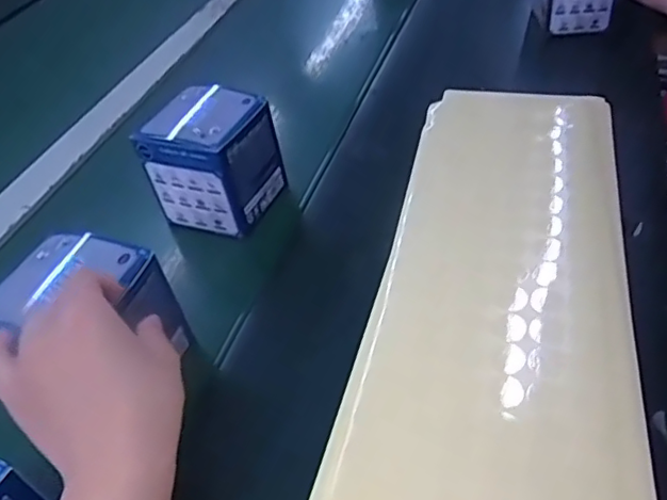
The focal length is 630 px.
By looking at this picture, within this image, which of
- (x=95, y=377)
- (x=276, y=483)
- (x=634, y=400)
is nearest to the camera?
(x=95, y=377)

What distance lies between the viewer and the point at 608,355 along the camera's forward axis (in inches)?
15.98

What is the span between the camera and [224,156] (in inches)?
19.66

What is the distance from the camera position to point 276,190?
0.581 m

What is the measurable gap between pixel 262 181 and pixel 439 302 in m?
0.195

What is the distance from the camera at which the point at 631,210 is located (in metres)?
0.866

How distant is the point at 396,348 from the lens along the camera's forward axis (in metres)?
0.433

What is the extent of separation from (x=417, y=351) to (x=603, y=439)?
0.437 feet

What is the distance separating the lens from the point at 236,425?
0.445 metres

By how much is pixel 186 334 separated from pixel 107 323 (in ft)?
0.513

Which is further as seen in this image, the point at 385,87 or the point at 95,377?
the point at 385,87

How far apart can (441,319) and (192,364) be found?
0.181 meters

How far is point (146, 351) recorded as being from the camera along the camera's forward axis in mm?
315

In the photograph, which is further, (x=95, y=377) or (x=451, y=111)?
(x=451, y=111)

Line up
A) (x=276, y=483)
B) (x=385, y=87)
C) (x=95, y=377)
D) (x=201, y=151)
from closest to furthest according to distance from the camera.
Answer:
(x=95, y=377), (x=276, y=483), (x=201, y=151), (x=385, y=87)

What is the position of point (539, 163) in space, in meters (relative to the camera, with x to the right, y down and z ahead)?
(0.192, -0.080, 0.565)

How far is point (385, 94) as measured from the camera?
28.71 inches

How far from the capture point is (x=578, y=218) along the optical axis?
1.661 ft

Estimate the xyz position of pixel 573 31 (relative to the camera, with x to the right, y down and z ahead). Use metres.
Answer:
(0.298, -0.270, 0.750)

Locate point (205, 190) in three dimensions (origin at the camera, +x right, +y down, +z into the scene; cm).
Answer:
(-10.2, -4.8, 52.7)

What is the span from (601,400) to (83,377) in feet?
0.969

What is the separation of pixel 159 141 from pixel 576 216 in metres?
0.344
